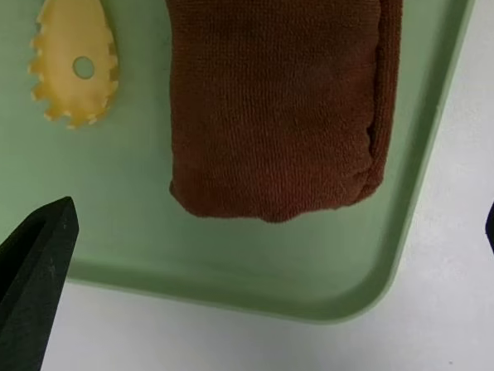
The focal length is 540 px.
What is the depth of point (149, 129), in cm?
25.0
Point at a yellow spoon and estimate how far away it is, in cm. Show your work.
Position in the image: (76, 62)
Opposite edges: (39, 31), (110, 31)
Span in pixels = 110 - 39 = 71 px
Real span ≈ 3.1 cm
Depth = focal length · real span / span in pixels = 540 · 3.1 / 71 = 23.6 cm
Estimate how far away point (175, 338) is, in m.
0.293
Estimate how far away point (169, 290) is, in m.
0.281
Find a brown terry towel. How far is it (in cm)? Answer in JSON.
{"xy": [283, 0], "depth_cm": 17.5}
